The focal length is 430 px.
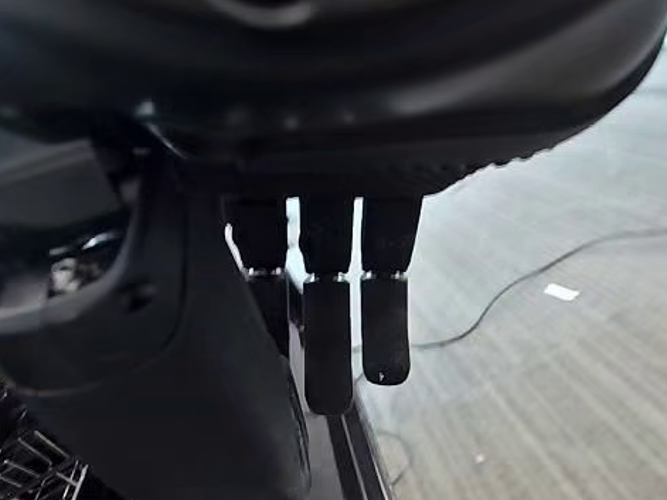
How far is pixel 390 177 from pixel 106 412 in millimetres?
51

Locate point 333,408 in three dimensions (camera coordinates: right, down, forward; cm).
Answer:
(0.0, 5.3, 14.0)

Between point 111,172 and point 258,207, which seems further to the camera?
point 258,207

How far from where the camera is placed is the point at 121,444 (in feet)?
0.186

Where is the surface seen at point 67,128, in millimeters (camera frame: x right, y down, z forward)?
(-29, -13, 46)

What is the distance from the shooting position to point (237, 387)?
0.064 m

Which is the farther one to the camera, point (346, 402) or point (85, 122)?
point (346, 402)

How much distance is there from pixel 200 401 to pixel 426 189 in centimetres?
4.9

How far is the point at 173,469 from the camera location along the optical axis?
63 millimetres

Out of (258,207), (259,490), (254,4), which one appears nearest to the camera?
(254,4)

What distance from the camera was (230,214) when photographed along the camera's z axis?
11.6 centimetres

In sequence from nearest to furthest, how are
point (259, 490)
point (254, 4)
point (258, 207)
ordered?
point (254, 4), point (259, 490), point (258, 207)

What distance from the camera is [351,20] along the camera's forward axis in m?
0.046

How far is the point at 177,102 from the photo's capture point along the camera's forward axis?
0.047 m

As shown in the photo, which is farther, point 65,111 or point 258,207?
point 258,207

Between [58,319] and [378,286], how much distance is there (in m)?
0.109

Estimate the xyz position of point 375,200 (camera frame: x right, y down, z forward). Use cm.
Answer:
(1.2, -1.4, 12.4)

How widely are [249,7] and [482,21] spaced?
2.4 cm

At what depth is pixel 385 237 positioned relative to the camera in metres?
0.134

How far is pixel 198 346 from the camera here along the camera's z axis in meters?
0.057

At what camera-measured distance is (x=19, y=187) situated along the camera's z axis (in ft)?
0.152
